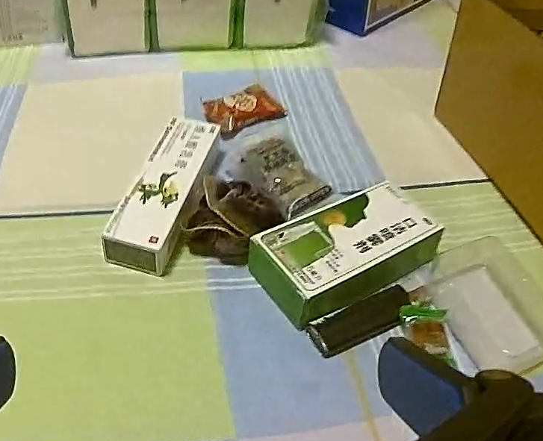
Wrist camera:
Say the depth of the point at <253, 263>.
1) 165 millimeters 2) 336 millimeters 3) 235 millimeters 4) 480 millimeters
2

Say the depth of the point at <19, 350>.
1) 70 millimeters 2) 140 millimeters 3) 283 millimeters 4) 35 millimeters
3

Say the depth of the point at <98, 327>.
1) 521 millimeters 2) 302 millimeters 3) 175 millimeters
2

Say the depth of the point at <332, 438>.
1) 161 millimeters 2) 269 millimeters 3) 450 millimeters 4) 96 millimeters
2

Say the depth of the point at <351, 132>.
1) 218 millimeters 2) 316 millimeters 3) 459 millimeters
3

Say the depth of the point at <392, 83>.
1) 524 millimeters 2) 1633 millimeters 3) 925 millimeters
1

